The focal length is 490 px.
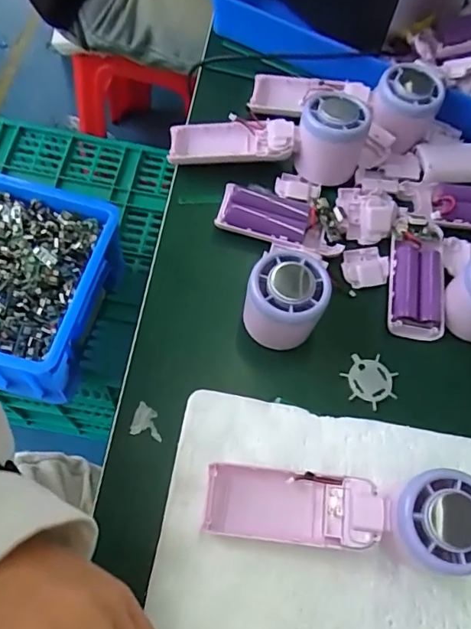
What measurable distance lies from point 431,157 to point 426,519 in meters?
0.316

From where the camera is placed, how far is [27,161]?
0.882m

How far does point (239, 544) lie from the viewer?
299 millimetres

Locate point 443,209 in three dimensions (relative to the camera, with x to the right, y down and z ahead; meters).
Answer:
(0.172, -0.086, 0.418)

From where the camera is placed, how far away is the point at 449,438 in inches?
13.35

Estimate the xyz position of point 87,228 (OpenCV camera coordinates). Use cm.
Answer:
(-20.0, -11.5, 67.9)

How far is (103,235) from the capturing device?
68.7 cm

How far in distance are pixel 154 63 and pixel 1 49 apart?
0.892 m

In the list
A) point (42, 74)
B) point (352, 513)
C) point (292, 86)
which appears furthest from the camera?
point (42, 74)

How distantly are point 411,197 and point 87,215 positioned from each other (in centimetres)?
43.1

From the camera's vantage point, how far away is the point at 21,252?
0.649 metres

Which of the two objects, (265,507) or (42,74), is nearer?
(265,507)

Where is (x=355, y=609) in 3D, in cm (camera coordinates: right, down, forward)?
(7.3, 17.9, 28.6)

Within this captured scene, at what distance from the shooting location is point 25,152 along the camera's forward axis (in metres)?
0.878

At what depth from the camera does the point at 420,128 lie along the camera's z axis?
0.437m

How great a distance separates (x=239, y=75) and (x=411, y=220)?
0.219 metres

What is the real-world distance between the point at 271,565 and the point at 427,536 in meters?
0.095

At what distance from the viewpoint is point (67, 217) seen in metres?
0.677

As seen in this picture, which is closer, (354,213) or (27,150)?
(354,213)

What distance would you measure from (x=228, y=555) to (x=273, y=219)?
25.3cm

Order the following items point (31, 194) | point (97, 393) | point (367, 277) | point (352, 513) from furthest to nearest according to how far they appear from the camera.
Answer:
1. point (97, 393)
2. point (31, 194)
3. point (367, 277)
4. point (352, 513)

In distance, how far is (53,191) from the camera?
27.33 inches

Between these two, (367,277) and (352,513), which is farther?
(367,277)
